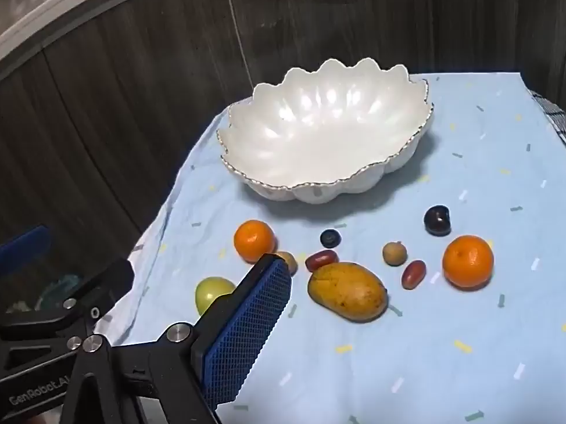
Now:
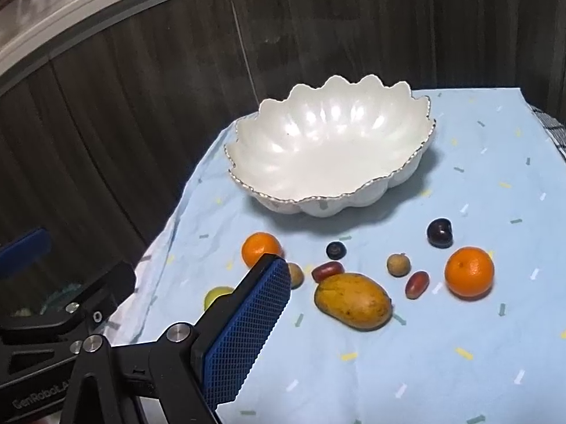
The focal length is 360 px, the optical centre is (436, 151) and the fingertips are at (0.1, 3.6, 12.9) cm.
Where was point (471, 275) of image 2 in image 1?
[469, 265]
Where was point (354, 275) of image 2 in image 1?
[348, 264]
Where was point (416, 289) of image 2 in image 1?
[413, 279]
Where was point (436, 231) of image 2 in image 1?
[434, 219]
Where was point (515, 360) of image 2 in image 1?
[515, 353]
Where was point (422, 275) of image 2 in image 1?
[419, 264]
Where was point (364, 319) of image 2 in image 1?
[359, 310]
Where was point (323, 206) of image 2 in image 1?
[317, 193]
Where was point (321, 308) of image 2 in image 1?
[314, 298]
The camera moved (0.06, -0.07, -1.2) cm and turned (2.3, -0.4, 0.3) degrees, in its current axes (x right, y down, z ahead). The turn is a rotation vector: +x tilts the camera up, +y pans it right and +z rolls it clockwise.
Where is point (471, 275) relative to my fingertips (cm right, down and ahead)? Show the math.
Match in image 1: (469, 265)
Lens distortion: small
With the camera's turn undone = (469, 265) rotated by (-2.3, 0.4, -0.3) degrees = (473, 281)
Shift in y = 281 - 275 = 6 px, too small to triangulate
Estimated depth ~ 30.2 cm
Right of the camera ~ 3.1 cm
Down from the camera ~ 10.9 cm
Offset = (right, down, depth) - fingertips = (3.1, 10.9, 30.2) - (0.1, 3.6, 12.9) = (3.0, 7.3, 17.3) cm
Between the fingers? no
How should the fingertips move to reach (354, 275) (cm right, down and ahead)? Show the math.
Match in image 1: (348, 264)
Lens distortion: small
With the camera's turn undone = (348, 264) rotated by (-2.3, 0.4, -0.3) degrees = (350, 280)
Shift in y = 280 - 275 = 5 px, too small to triangulate
Estimated depth ~ 30.9 cm
Right of the camera ~ -7.5 cm
Down from the camera ~ 11.3 cm
Offset = (right, down, depth) - fingertips = (-7.5, 11.3, 30.9) - (0.1, 3.6, 12.9) = (-7.6, 7.7, 18.0) cm
Between the fingers? no
